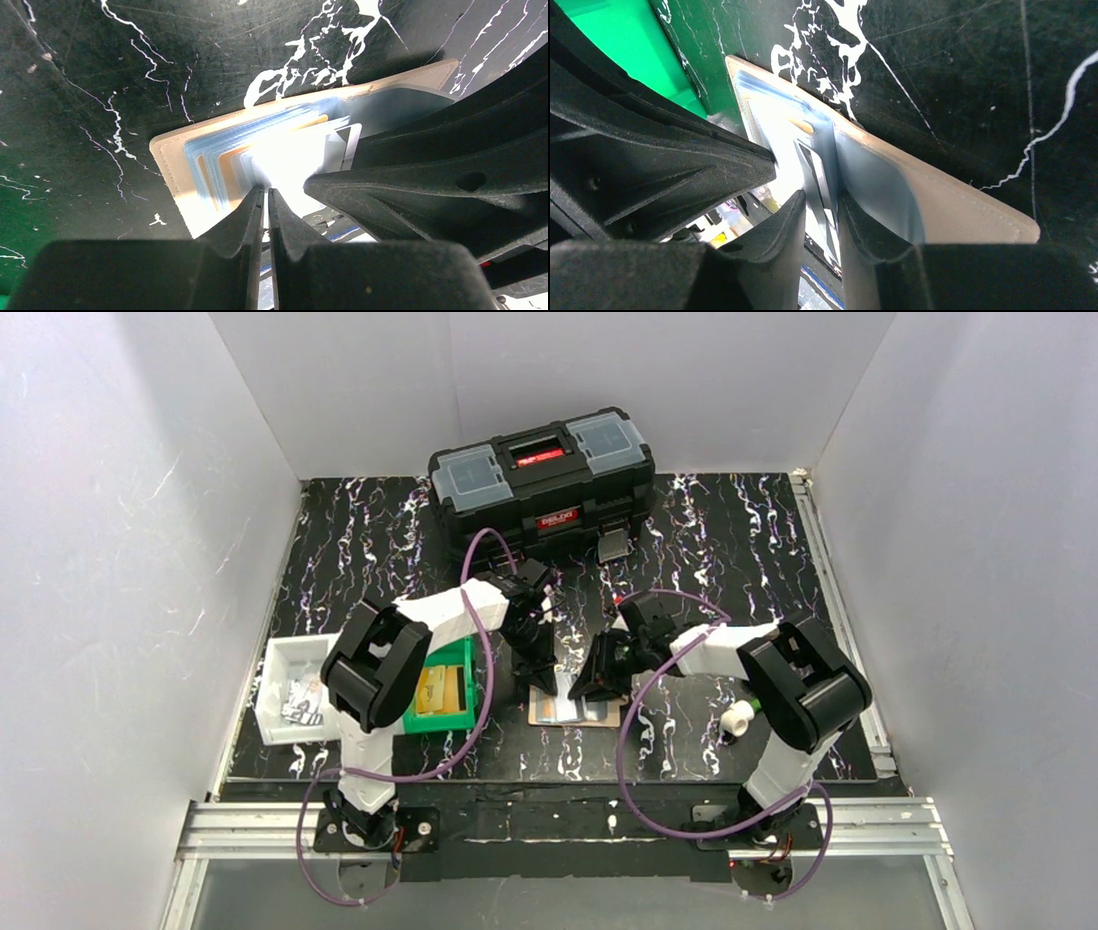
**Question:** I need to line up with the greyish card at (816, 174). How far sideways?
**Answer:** left: 0.2 cm

